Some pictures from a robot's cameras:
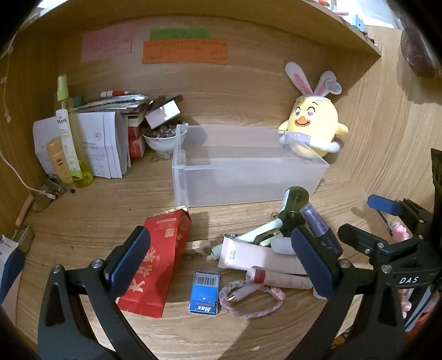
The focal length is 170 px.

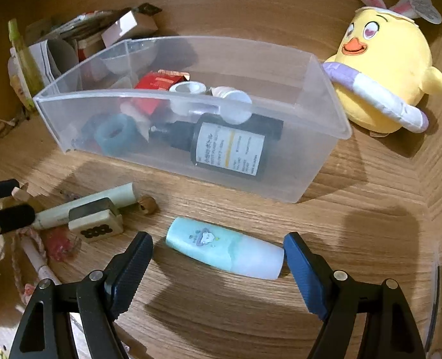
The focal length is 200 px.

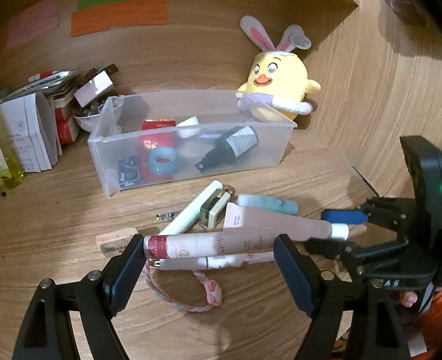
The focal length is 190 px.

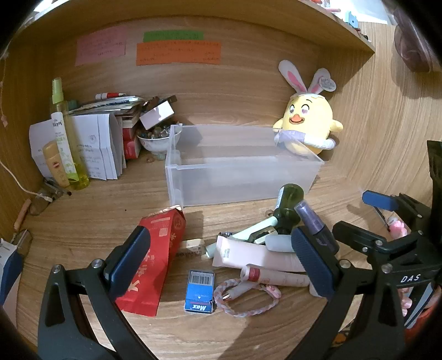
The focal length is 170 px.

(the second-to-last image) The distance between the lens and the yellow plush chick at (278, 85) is 34.0 centimeters.
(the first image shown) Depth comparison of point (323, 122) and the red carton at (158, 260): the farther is point (323, 122).
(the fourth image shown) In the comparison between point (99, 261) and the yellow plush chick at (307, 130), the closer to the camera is point (99, 261).
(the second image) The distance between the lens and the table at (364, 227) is 12.8 centimeters.
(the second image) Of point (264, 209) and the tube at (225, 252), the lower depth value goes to the tube at (225, 252).
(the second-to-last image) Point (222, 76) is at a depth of 42.2 centimeters.
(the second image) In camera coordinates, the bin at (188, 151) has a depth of 13.1 centimeters.
